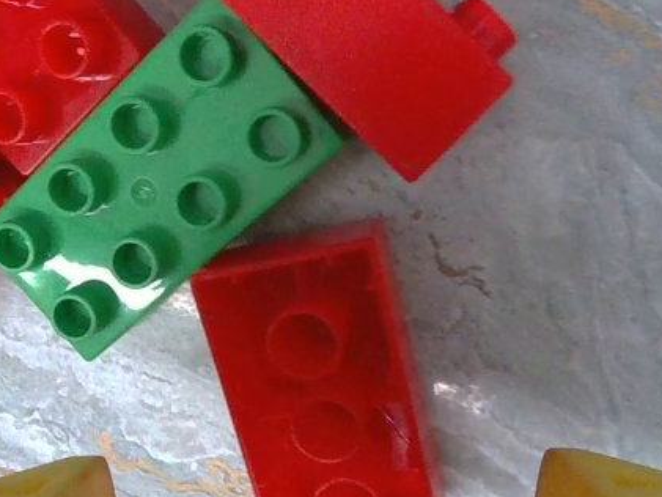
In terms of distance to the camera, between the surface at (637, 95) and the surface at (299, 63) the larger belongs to the surface at (637, 95).
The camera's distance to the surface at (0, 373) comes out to 5.5 inches.
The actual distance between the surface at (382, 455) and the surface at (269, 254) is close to 1.6 inches.
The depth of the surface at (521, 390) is 4.8 inches.
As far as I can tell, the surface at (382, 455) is 4.2 inches from the camera.
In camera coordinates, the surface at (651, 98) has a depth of 4.2 inches.
